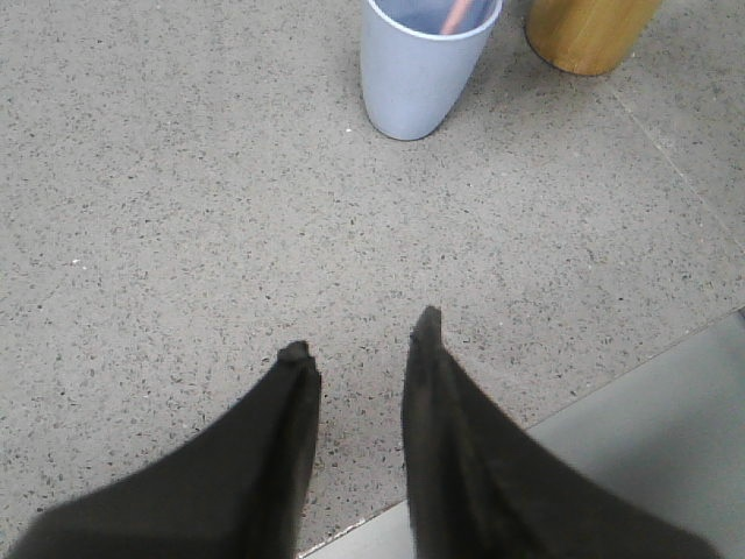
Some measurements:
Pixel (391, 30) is 104 millimetres above the countertop.
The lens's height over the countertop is 320 millimetres.
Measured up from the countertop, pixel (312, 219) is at 0 millimetres.
